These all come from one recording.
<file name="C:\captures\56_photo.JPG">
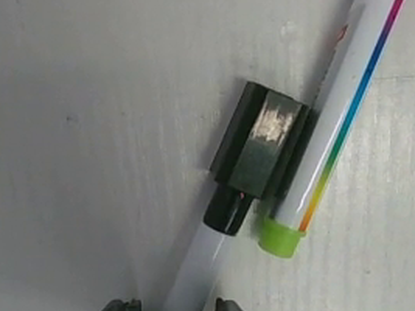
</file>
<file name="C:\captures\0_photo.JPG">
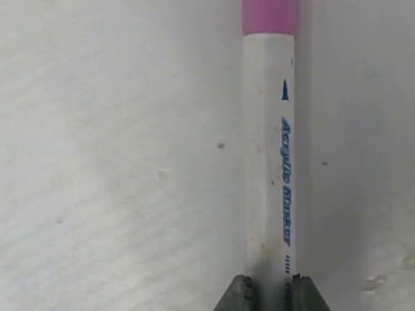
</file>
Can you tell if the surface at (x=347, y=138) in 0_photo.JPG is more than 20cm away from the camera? no
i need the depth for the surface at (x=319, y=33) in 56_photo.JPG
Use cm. 14cm
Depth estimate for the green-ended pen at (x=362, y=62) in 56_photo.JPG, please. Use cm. 13cm
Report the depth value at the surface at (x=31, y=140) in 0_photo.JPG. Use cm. 15cm
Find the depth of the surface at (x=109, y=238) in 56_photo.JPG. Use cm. 14cm
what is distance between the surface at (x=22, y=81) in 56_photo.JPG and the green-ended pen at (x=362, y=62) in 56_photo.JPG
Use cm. 7cm
